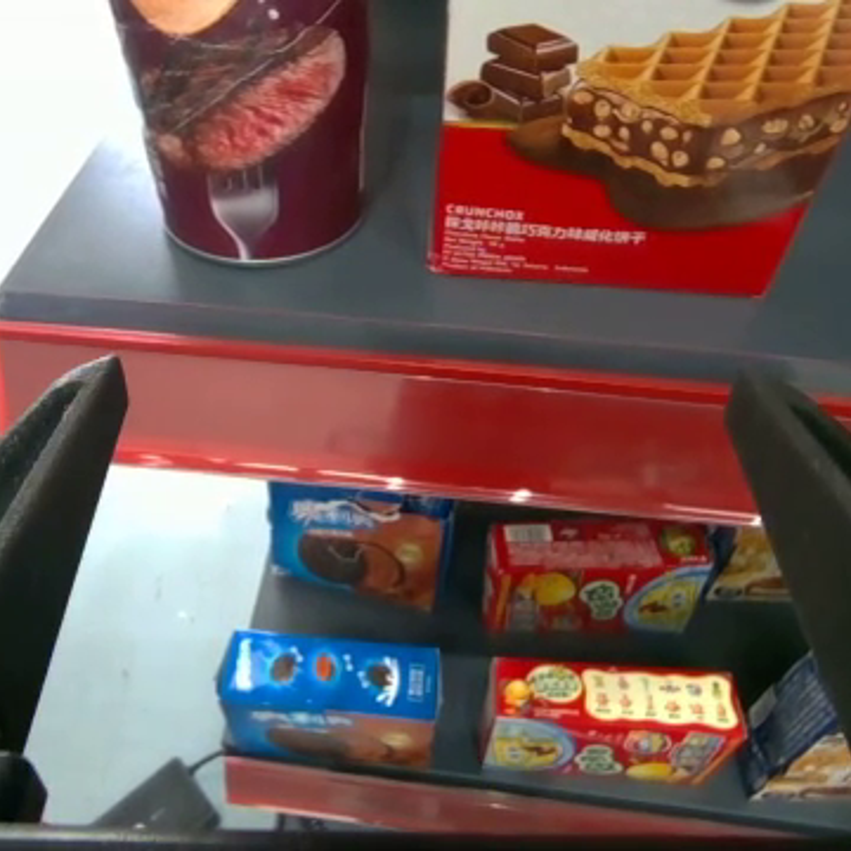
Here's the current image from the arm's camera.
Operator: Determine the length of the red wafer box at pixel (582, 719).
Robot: 15.2 cm
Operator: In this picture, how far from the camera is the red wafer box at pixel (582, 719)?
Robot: 46.0 cm
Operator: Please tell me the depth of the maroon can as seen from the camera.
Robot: 19.4 cm
